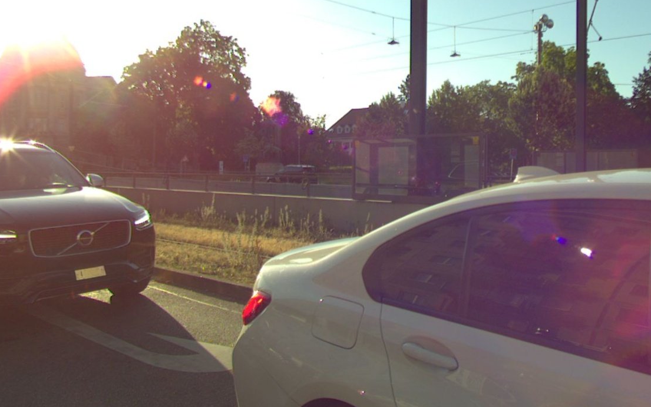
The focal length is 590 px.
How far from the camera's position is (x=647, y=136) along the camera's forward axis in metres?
58.7

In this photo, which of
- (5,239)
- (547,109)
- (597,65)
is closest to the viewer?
(5,239)

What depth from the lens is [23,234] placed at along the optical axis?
5.35 meters

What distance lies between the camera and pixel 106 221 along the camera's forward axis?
19.1 ft

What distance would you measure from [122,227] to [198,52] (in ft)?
225

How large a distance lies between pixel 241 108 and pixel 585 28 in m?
59.9

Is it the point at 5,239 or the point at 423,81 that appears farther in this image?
the point at 423,81

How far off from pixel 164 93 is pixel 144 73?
417 cm

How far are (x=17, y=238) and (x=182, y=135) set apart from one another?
62.0 metres

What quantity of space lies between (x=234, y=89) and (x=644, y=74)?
48594mm

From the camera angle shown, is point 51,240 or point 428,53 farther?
point 428,53

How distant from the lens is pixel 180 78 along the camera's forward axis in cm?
7558

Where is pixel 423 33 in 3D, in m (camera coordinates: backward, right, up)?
(-10.73, 1.86, 3.10)

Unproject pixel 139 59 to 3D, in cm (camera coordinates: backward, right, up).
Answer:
(-7901, -2437, 1867)

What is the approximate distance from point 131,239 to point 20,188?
233 cm

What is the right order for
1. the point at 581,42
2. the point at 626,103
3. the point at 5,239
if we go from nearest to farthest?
the point at 5,239 → the point at 581,42 → the point at 626,103

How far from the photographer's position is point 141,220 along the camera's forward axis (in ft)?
20.7

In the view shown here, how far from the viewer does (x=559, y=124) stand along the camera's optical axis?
112 feet

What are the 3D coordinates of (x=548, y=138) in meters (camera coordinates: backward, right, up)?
(-33.57, 13.17, 3.75)

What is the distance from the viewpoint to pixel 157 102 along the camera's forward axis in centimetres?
7697

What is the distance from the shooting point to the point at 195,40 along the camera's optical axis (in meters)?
73.1

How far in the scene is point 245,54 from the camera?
258 feet

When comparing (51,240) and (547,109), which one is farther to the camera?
(547,109)
